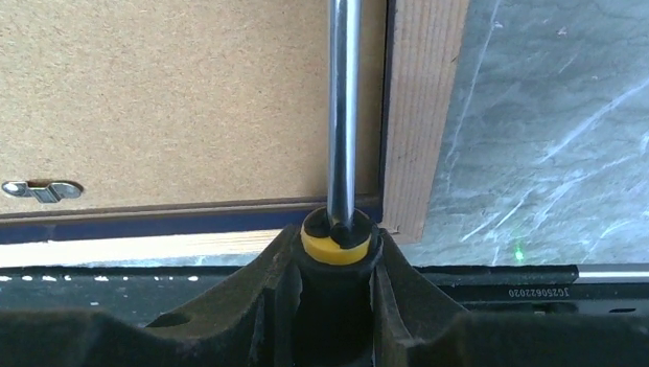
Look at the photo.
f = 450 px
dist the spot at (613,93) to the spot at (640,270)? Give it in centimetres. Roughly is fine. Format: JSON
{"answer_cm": 15}
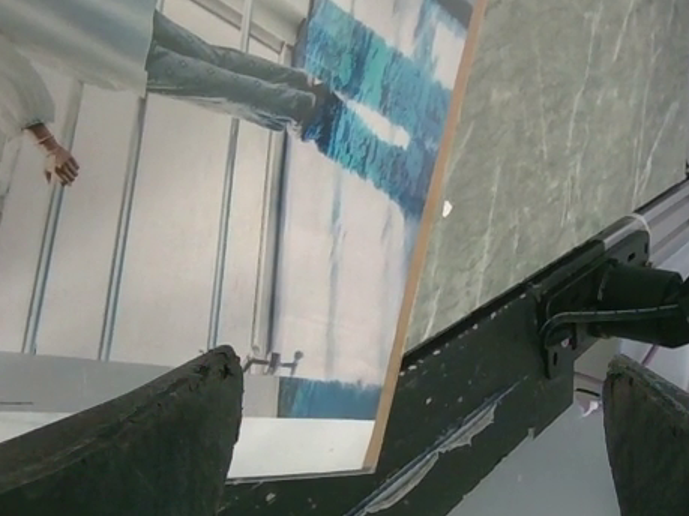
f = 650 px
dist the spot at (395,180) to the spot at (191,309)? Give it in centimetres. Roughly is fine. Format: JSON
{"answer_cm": 13}
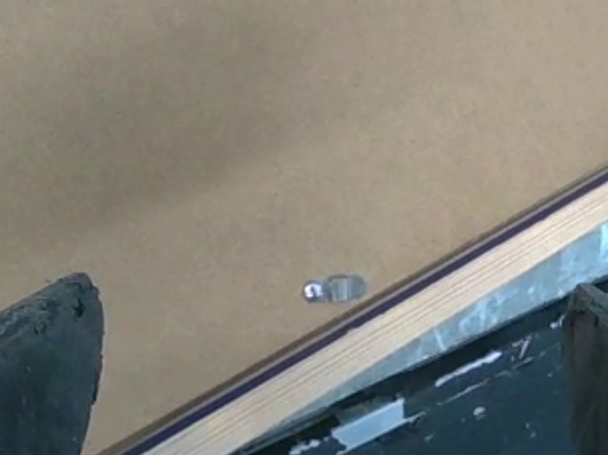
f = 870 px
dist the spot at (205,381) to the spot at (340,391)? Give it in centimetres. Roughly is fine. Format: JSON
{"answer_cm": 5}
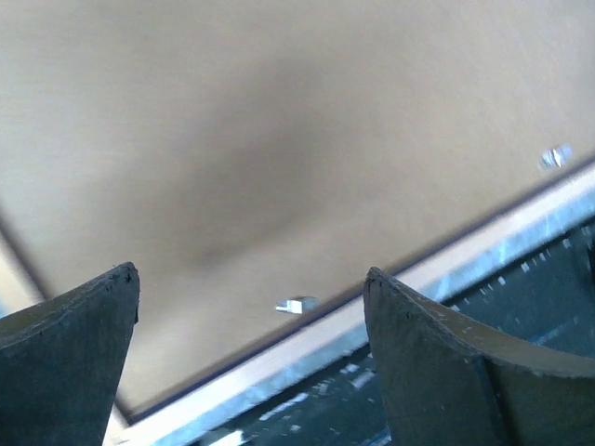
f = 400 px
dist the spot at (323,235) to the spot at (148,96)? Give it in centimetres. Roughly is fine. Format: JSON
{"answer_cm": 12}
